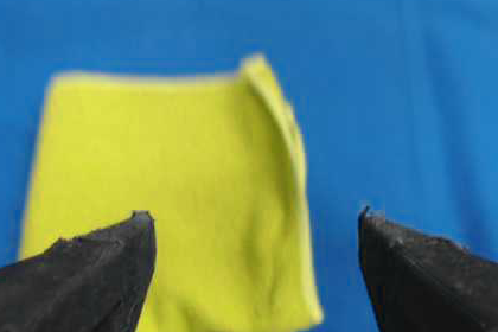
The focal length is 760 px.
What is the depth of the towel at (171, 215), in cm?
37.7
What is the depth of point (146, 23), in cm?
46.7
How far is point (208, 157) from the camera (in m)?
0.398
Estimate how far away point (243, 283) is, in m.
0.353
